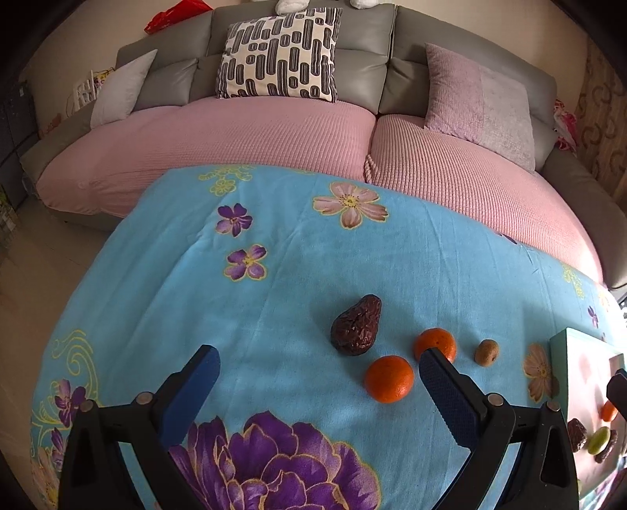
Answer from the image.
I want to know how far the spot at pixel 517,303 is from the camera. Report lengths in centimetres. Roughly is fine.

22 centimetres

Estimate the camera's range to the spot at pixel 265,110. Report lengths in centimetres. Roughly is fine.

48 centimetres

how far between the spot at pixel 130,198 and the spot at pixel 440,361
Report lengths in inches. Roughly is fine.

26 inches

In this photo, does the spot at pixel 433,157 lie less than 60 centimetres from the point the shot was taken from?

yes

